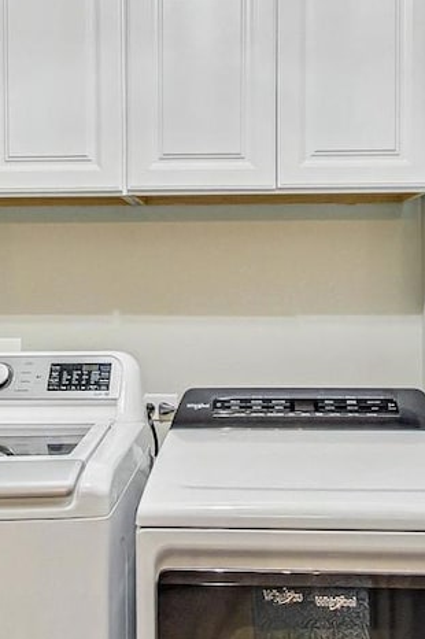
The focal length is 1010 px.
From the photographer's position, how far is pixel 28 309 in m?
2.74

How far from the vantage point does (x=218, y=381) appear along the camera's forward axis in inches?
107

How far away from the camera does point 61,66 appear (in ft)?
7.96

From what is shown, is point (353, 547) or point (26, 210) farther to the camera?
point (26, 210)

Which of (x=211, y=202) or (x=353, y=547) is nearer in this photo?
(x=353, y=547)

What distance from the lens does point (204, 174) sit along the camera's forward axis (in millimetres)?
2420

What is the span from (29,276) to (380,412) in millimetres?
1004

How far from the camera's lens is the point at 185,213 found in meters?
2.75

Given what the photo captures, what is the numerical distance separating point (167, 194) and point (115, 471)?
0.83 meters

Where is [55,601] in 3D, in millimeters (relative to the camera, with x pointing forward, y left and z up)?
(1687, 268, -483)

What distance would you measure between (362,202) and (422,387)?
51cm

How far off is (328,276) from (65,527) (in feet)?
4.13

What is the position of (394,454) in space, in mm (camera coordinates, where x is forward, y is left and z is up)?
(2076, -369, -277)

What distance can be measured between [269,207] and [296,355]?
1.30 feet

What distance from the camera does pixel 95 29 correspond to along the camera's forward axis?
7.97 ft

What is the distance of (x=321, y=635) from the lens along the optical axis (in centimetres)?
168

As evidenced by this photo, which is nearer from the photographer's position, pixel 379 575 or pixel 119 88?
pixel 379 575

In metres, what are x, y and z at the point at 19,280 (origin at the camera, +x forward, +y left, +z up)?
(2.74, 0.52, 0.11)

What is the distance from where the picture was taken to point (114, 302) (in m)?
2.74

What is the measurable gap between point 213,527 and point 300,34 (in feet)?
4.09

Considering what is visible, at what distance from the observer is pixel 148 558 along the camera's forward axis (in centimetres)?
170
